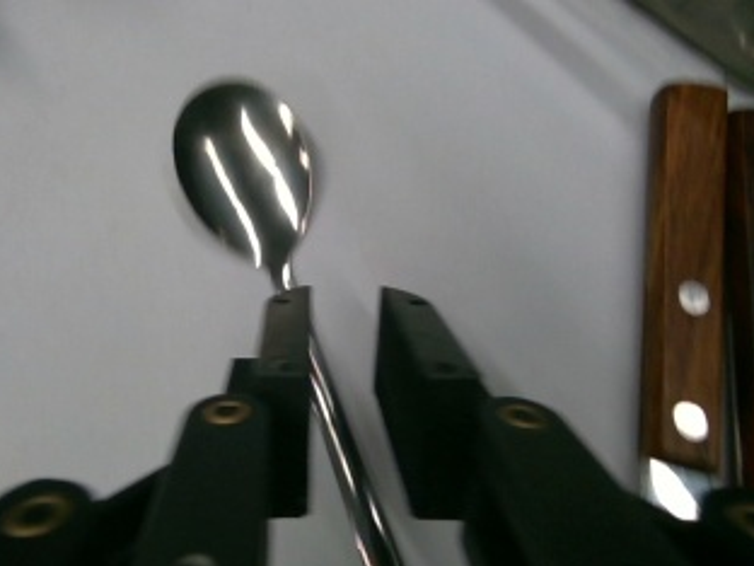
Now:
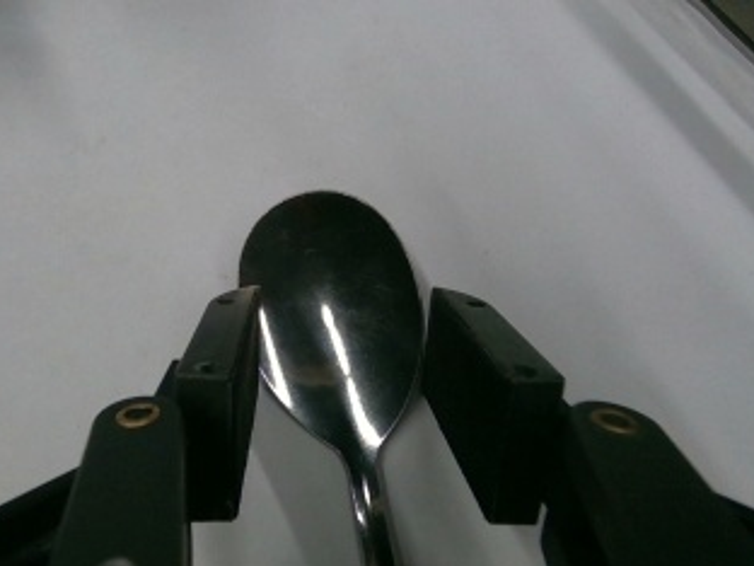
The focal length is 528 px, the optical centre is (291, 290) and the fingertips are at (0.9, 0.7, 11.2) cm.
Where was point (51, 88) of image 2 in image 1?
[17, 56]
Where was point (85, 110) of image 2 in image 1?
[47, 69]
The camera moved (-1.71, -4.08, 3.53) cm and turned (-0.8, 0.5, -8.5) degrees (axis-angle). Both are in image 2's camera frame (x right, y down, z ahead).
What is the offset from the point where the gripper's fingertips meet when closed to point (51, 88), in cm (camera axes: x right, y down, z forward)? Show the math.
In image 1: (17, 56)
Lens distortion: small
Without the rotation = (17, 56) rotated by (0.8, -0.5, 8.5) degrees = (48, 7)
Disparity in y = 7 − 88 = -81 px
Pixels from centre = 7 − 290 = -283 px
Depth = (focal length × move down − pixels from centre × move ahead) / disparity = (528 × (-4.08) − (-283) × 3.53) / (-81) = (-2154.24 − (-998.99)) / (-81) = -1155.25 / (-81) = 14.3 cm
Right of the camera = (x − centre x) × depth / focal length = (51 − 291) × 14.3 / 528 = -6.5 cm
Down from the camera = (y − centre y) × depth / focal length = (88 − 290) × 14.3 / 528 = -5.5 cm
Offset = (right, down, depth) − fingertips = (-6.5, -5.5, 14.3) − (0.9, 0.7, 11.2) = (-7.4, -6.2, 3.1) cm
Is that point where the fingertips would close? no
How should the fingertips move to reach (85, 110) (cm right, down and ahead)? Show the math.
In image 1: (47, 69)
Lens distortion: small
Without the rotation = (47, 69) rotated by (0.8, -0.5, 8.5) degrees = (76, 25)
Disparity in y = 25 − 110 = -85 px
Pixels from centre = 25 − 290 = -265 px
Depth = (focal length × move down − pixels from centre × move ahead) / disparity = (528 × (-4.08) − (-265) × 3.53) / (-85) = (-2154.24 − (-935.45)) / (-85) = -1218.79 / (-85) = 14.3 cm
Right of the camera = (x − centre x) × depth / focal length = (85 − 291) × 14.3 / 528 = -5.6 cm
Down from the camera = (y − centre y) × depth / focal length = (110 − 290) × 14.3 / 528 = -4.9 cm
Offset = (right, down, depth) − fingertips = (-5.6, -4.9, 14.3) − (0.9, 0.7, 11.2) = (-6.5, -5.6, 3.1) cm
Is that point where the fingertips would close? no
